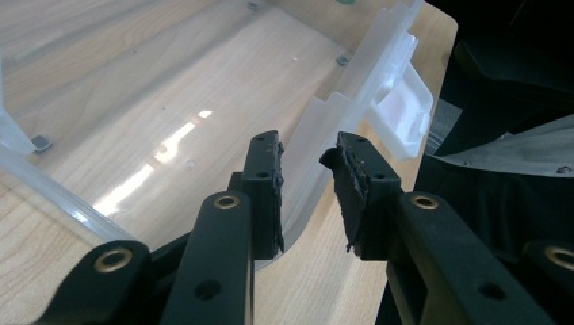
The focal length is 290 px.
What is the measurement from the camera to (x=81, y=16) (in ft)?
0.823

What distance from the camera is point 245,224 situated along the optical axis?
67 mm

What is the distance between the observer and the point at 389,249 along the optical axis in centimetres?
8.3

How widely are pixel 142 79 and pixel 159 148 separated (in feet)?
0.223

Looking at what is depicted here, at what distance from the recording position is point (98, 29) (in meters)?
0.249

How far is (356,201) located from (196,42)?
0.248m

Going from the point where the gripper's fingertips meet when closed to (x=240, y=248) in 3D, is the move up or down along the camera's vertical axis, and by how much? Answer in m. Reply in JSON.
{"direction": "down", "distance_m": 0.022}

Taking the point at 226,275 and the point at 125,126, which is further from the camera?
the point at 125,126

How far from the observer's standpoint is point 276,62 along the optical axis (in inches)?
11.49

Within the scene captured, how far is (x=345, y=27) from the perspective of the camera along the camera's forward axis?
0.368 m

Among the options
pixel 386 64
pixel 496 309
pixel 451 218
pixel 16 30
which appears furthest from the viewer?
pixel 16 30

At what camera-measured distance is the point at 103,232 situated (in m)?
0.167

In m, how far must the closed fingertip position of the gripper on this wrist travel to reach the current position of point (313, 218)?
0.114

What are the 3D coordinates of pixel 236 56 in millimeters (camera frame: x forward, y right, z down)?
(279, -48, -102)

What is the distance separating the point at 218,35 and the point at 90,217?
0.202 m

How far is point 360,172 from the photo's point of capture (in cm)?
8.7

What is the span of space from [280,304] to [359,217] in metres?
0.116

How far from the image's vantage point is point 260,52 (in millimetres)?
293

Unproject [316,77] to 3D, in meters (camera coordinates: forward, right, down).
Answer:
(0.296, 0.029, -0.086)

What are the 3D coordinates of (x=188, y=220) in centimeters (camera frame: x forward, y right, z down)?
(18.5, -6.2, 3.6)

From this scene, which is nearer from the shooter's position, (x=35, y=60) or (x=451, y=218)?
(x=451, y=218)

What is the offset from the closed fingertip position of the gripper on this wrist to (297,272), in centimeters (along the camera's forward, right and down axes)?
(8.0, 0.2, 7.5)

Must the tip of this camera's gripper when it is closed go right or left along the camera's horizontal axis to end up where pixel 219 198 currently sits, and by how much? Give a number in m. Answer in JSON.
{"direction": "left", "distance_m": 0.022}

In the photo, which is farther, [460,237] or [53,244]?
[53,244]

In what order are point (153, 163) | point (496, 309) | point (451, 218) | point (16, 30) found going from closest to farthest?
point (496, 309), point (451, 218), point (153, 163), point (16, 30)

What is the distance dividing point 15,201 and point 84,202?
0.034 metres

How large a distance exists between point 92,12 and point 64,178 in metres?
0.167
